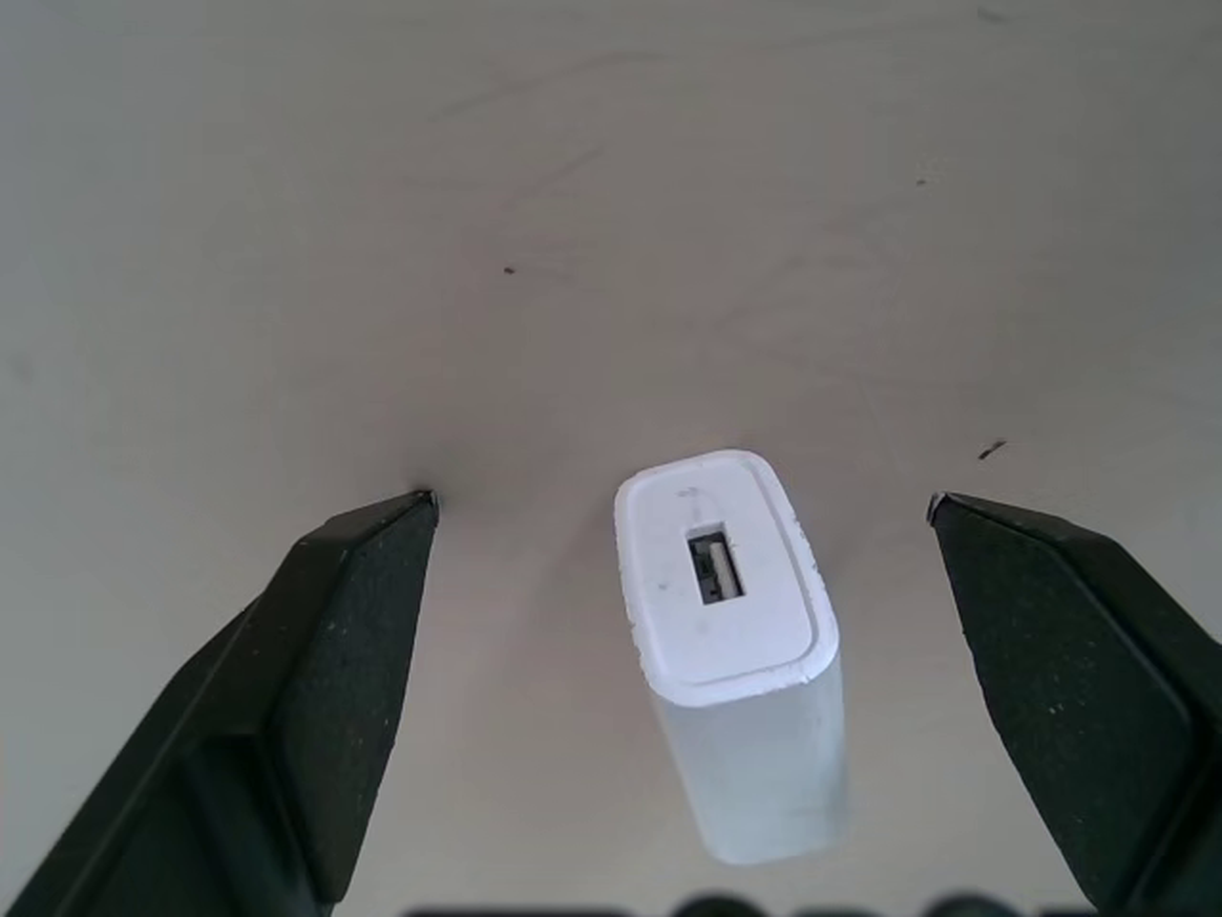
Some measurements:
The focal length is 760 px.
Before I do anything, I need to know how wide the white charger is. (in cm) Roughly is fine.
2 cm
